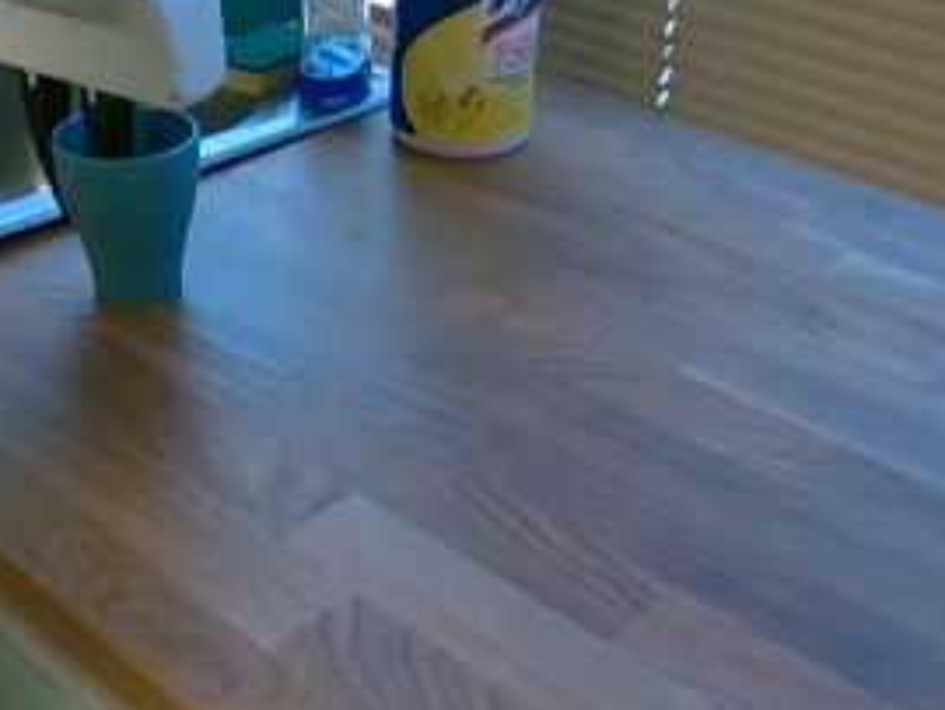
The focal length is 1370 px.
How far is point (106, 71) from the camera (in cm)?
72.7
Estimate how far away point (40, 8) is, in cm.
73.7
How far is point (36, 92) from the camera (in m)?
0.780
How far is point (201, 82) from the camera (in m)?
0.707
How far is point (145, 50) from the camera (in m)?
0.703
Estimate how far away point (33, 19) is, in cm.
74.4
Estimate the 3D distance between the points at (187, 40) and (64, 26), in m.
0.083
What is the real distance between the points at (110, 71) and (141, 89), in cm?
2.2
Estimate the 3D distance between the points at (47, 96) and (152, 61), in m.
0.102
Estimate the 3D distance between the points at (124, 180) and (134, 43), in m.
0.105
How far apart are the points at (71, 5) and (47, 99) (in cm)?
7.1
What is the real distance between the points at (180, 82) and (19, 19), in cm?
11.8
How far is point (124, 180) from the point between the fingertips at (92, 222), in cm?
4.4
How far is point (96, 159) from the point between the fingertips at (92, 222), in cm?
5.5
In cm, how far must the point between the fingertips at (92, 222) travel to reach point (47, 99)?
8.0
